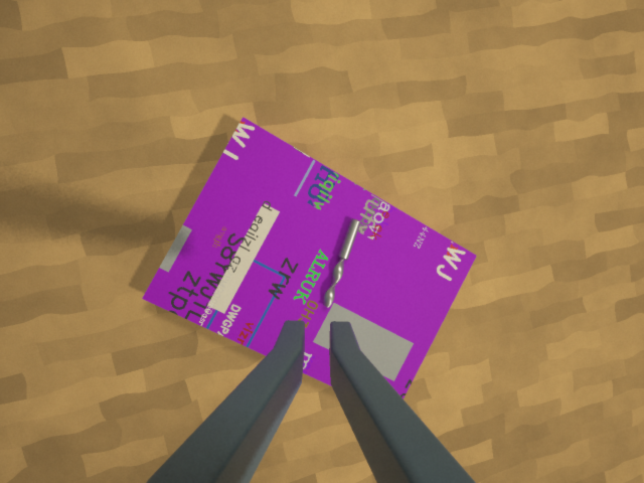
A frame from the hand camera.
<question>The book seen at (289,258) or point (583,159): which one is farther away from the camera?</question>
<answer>Probably point (583,159).</answer>
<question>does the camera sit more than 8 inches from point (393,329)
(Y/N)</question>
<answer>Y</answer>
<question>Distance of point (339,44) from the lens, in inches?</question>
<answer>About 11.7 inches from the camera.</answer>
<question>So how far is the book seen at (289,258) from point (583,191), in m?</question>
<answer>Close to 0.280 meters.</answer>
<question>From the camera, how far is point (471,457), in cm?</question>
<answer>It's about 33.9 centimeters away.</answer>
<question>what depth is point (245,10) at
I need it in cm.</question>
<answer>The camera is 28.1 centimeters from point (245,10).</answer>
